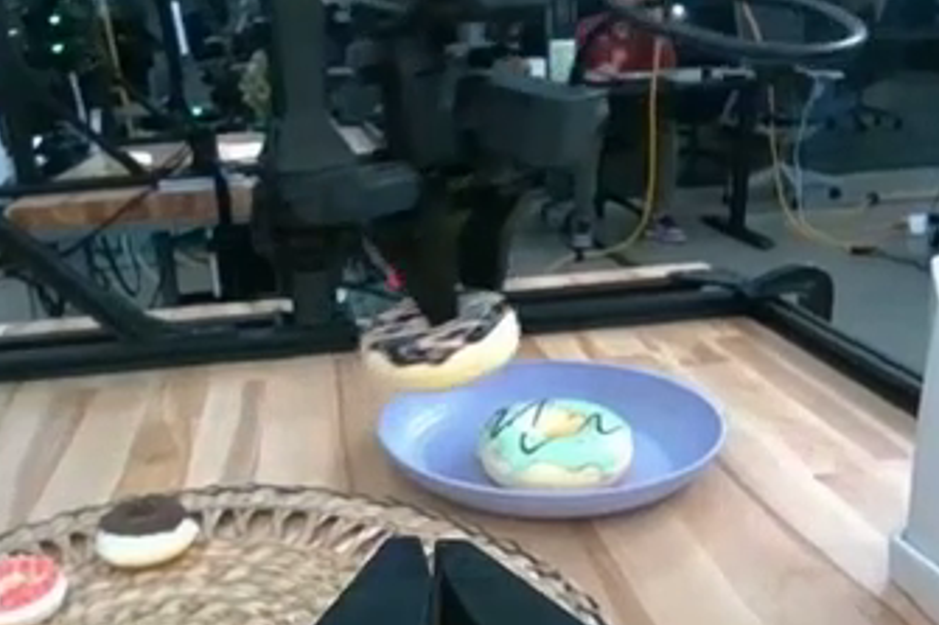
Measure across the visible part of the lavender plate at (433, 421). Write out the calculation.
Real size ≈ 18.9 cm
Edges: (379, 440), (721, 440)
Size in pixels = 721 - 379 = 342 px
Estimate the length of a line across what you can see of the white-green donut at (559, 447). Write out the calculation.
Real size ≈ 8.0 cm
Edges: (480, 442), (632, 442)
Size in pixels = 632 - 480 = 152 px
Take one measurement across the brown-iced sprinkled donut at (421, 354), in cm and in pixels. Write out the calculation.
Real size ≈ 8.3 cm
Edges: (362, 353), (521, 331)
Size in pixels = √((521 - 362)² + (353 - 331)²) = 161 px
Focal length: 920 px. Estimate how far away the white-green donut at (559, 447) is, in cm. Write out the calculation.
Depth = focal length · real size / size in pixels = 920 · 8.0 / 152 = 48.4 cm
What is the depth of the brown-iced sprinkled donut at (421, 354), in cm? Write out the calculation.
Depth = focal length · real size / size in pixels = 920 · 8.3 / 161 = 47.4 cm
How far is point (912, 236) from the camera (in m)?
3.860
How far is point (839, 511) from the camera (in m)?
0.461
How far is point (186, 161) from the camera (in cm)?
181.8
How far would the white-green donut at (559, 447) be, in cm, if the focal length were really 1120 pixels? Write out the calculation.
Depth = focal length · real size / size in pixels = 1120 · 8.0 / 152 = 58.9 cm
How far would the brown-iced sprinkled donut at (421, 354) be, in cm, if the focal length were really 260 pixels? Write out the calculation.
Depth = focal length · real size / size in pixels = 260 · 8.3 / 161 = 13.4 cm
